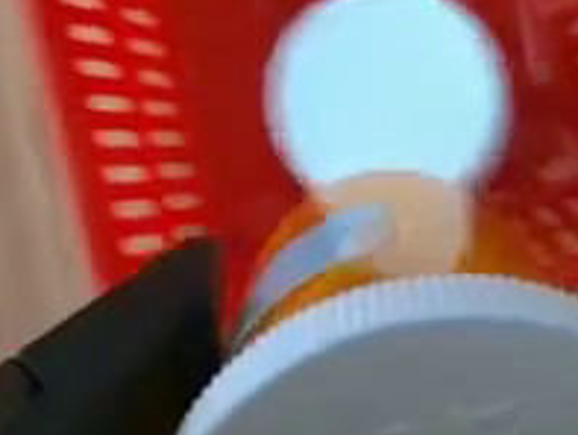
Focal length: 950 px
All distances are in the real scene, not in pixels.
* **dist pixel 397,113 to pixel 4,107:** 12 cm
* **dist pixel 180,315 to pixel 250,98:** 14 cm
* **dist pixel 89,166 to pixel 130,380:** 10 cm
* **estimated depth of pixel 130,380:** 7 cm
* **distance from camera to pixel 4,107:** 23 cm
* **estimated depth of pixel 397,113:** 15 cm
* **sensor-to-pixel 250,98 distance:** 22 cm
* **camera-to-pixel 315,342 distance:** 6 cm
